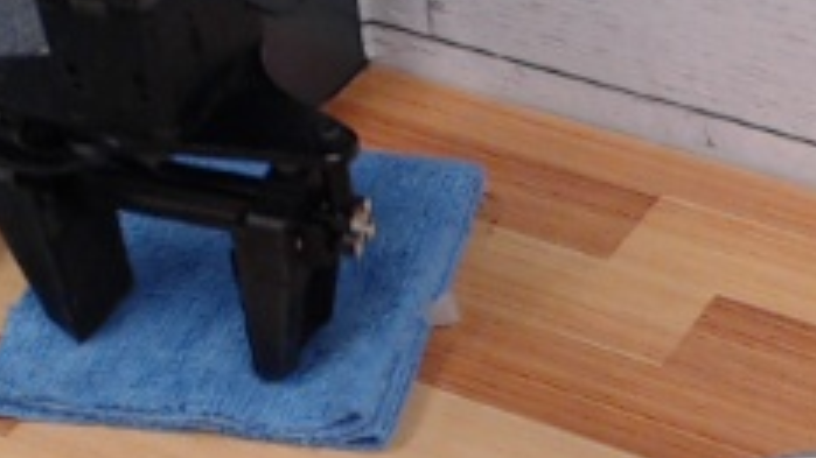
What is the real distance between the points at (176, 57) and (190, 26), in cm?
0.8
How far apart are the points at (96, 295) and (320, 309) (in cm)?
5.8
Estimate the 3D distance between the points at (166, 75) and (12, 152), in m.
0.057
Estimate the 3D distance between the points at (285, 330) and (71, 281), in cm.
6.0
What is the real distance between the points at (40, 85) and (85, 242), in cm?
4.6
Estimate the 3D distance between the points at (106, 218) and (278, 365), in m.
0.062
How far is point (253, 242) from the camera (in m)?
0.479
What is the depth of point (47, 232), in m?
0.502
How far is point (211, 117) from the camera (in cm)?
47.7
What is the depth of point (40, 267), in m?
0.509
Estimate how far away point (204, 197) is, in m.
0.488
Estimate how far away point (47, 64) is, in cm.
49.2
